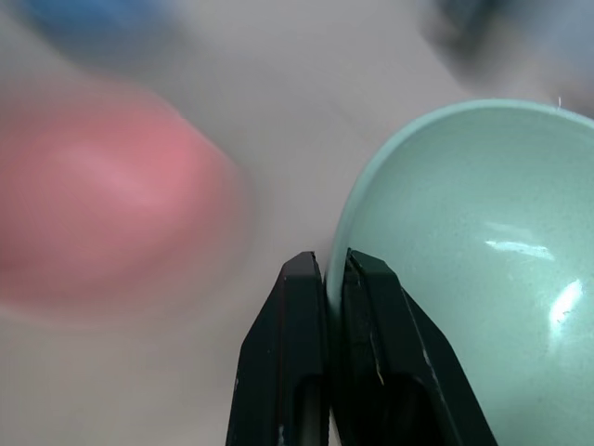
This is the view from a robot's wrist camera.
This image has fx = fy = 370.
Q: Taking depth into account, what's the distance between the small round mint-green plastic bowl at <473, 260> and the spot at pixel <444, 312>? Roughly is fine. Reply in plain English. If something is missing from the image, reply "null".
A: 2 centimetres or so.
Q: Determine whether the spot at pixel <577, 363> is located at a distance greater than 30 centimetres from the camera. Yes or no?
A: No.
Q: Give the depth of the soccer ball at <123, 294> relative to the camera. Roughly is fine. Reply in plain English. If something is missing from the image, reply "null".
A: null
Q: Quick check: how far is the spot at pixel <568, 344> from the spot at pixel <499, 232>? Roughly is fine. Reply in plain English.
A: Straight line: 5 centimetres.
